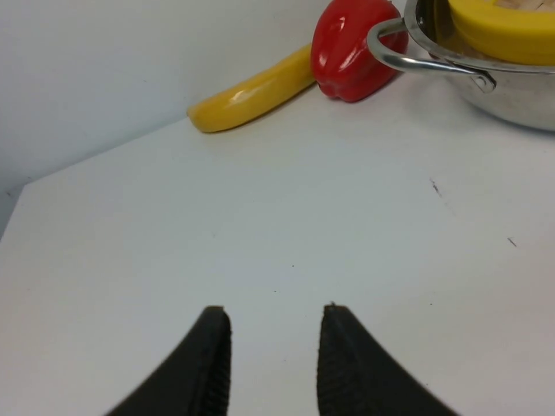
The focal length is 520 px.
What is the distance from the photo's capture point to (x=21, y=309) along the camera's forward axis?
386 millimetres

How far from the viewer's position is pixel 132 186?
18.69 inches

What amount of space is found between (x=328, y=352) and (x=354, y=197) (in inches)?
9.74

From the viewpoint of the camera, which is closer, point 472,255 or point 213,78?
point 472,255

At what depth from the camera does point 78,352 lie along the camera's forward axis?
0.33m

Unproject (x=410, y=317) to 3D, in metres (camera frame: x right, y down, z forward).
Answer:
(0.065, 0.054, 0.258)

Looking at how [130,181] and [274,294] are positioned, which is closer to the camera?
[274,294]

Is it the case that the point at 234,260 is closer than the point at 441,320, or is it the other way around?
the point at 441,320

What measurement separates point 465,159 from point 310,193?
0.340ft

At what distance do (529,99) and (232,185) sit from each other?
0.720 feet

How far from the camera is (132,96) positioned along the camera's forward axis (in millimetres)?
525

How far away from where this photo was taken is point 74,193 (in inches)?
19.64

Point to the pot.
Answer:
[528,98]

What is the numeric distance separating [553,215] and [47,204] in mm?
428

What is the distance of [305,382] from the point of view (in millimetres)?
255

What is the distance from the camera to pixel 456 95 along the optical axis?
389 mm

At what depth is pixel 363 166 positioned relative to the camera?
0.37 metres

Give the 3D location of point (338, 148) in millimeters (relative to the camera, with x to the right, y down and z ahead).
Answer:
(46, -45, 397)
